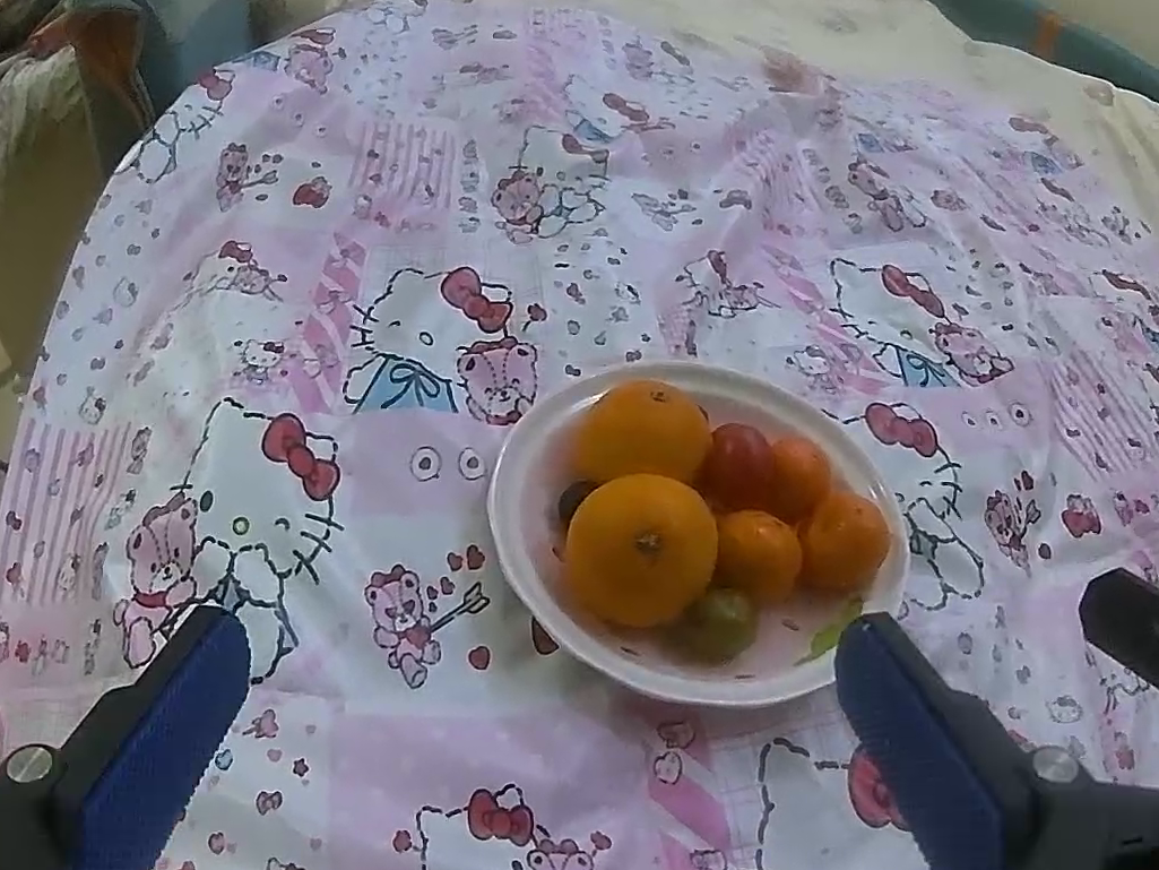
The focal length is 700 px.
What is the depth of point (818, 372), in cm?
39.6
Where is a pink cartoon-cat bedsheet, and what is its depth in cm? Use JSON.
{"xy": [444, 861], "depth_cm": 20.0}
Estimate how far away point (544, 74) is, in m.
0.614
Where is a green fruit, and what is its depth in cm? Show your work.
Location: (715, 631)
Opposite edges: (689, 656), (748, 598)
Apparent span = √((748 − 689)² + (656 − 598)²) = 83 px
True span ≈ 3.4 cm
Depth = focal length × true span ÷ apparent span = 700 × 3.4 ÷ 83 = 28.7 cm
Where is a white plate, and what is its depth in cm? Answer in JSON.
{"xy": [777, 668], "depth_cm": 26.1}
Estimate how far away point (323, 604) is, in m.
0.264
